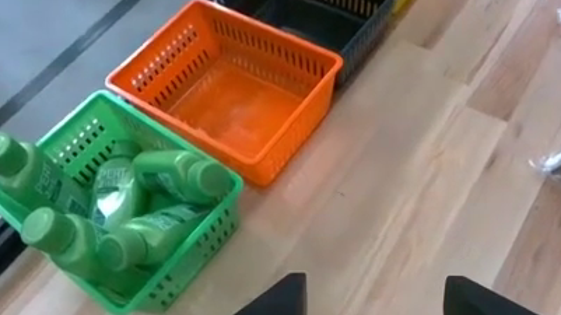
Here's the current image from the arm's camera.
- Using clock directions with 12 straight ahead, is the green bin at 132,293 nearer 3 o'clock or 9 o'clock for someone in front of the camera facing it?
= 3 o'clock
- Turn this picture through a full turn: is the green bin at 132,293 then on the right or left of it?
= left
